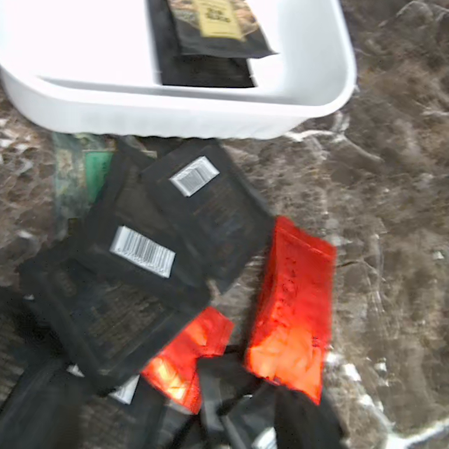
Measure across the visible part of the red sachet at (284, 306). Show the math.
True span ≈ 5.1 cm
Opposite edges: (258, 300), (331, 317)
Span in pixels = √((331 − 258)² + (317 − 300)²) = 75 px
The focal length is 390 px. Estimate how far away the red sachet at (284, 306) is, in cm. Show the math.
Distance from the camera = focal length × true span ÷ span in pixels = 390 × 5.1 ÷ 75 = 26.5 cm
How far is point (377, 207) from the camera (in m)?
0.333
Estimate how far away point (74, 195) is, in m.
0.243
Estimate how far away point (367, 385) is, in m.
0.276
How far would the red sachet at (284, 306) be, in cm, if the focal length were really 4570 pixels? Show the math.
Distance from the camera = focal length × true span ÷ span in pixels = 4570 × 5.1 ÷ 75 = 310.8 cm
